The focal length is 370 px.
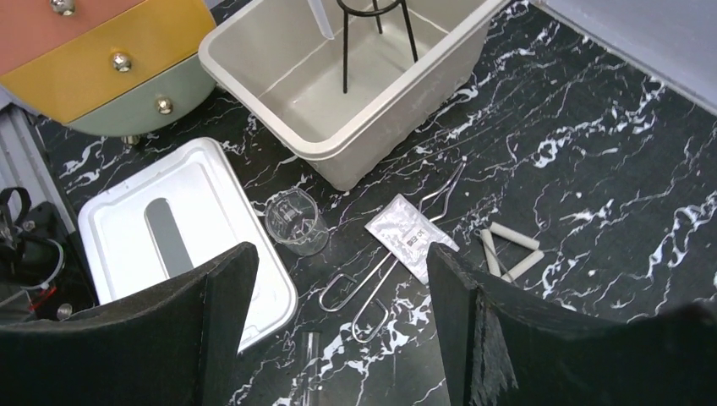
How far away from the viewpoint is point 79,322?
0.067 meters

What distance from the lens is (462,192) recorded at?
44.2 centimetres

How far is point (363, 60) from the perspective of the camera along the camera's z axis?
53.7cm

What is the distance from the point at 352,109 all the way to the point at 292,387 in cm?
35.3

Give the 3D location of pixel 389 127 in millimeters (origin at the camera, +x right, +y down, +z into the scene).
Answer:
(32, -84, 389)

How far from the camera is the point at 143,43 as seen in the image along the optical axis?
1.362ft

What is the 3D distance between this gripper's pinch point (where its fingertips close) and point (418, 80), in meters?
0.245

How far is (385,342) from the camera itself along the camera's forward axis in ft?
1.282

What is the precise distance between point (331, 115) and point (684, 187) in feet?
1.407

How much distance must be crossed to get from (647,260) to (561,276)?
3.58 inches

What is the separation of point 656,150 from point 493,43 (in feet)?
0.814

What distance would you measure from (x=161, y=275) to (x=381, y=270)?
26.4cm

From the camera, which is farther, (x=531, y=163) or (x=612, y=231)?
(x=531, y=163)

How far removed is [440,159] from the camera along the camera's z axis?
1.517 ft

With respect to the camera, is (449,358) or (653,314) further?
(653,314)

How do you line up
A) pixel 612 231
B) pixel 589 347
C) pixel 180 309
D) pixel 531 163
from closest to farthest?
pixel 589 347 < pixel 180 309 < pixel 612 231 < pixel 531 163

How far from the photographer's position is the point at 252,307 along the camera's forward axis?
0.413 metres

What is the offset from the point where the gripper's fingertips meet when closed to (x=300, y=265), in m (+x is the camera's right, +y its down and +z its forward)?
(-0.062, 0.052, 0.287)

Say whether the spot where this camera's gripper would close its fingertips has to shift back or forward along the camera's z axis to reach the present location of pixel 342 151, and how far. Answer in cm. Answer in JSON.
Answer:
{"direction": "forward", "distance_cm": 19.5}

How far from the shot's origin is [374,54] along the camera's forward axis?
1.765ft

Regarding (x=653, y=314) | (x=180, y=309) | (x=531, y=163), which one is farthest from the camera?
(x=531, y=163)

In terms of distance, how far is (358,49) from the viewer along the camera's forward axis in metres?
0.546

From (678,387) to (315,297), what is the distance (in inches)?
15.73

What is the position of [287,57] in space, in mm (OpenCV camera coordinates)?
(-95, -195, 479)

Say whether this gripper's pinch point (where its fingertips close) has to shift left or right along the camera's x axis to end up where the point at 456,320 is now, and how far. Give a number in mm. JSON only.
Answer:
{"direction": "right", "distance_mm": 36}

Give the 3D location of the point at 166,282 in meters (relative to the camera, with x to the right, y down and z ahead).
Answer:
(-0.052, 0.021, 0.099)

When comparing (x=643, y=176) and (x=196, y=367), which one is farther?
(x=643, y=176)
